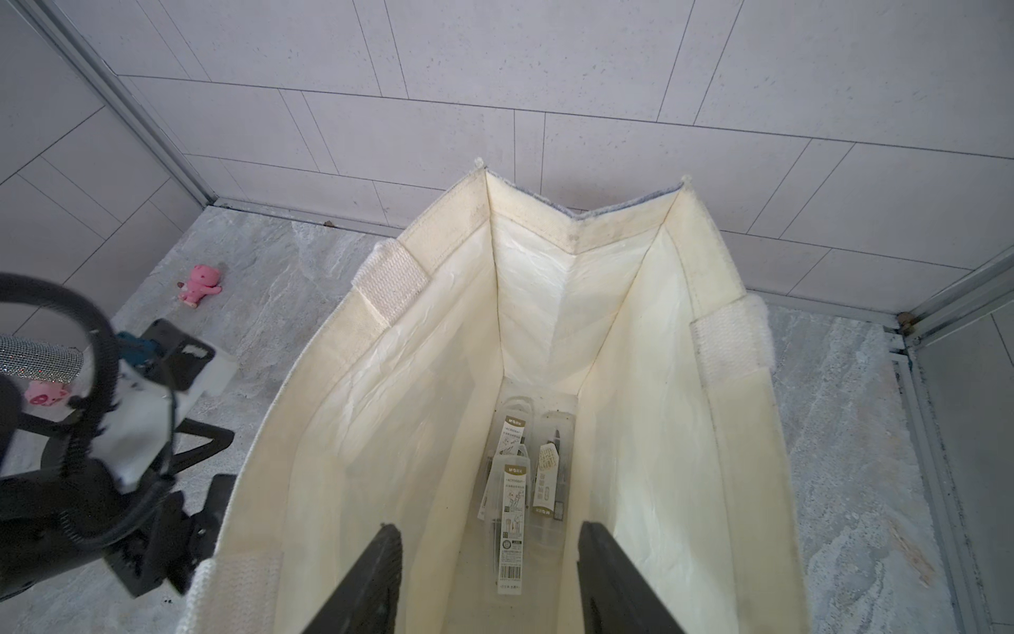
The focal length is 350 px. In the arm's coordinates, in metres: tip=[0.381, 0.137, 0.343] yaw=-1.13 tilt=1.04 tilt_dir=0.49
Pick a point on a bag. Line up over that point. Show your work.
Bag: at (600, 307)
Where the gripper would land: (518, 570)
Offset right in the image ~ 0.077 m
Offset up in the image ~ 0.171 m
Image right, in the arm's axes = (cos(yaw), sin(yaw)) = (cos(-1.13), sin(-1.13)) = (0.427, -0.904)
Image up, in the arm's axes = (-sin(yaw), cos(yaw)) = (0.904, 0.427)
Move = offset right * image right + offset up * image up = 0.077 * (0.427, -0.904) + 0.171 * (0.904, 0.427) = (0.187, 0.003) m
Target = tip + move = (0.381, 0.137) + (0.187, 0.003) = (0.568, 0.140) m
Distance to move = sqrt(0.187**2 + 0.003**2) = 0.187 m
Lined up before the move (within 0.02 m)? 0.187 >= 0.02, so no
